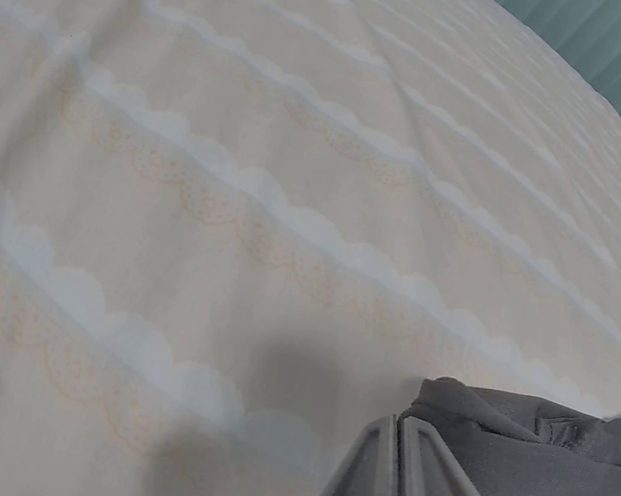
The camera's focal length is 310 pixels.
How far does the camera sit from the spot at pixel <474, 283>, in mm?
142 millimetres

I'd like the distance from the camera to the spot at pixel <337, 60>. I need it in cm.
20.0 centimetres

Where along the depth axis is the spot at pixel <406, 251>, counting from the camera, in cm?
14.0 centimetres

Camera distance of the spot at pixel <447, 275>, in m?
0.140 metres

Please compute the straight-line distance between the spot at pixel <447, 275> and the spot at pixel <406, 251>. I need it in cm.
2.5 centimetres

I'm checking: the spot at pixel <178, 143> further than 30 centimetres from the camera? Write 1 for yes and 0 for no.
0

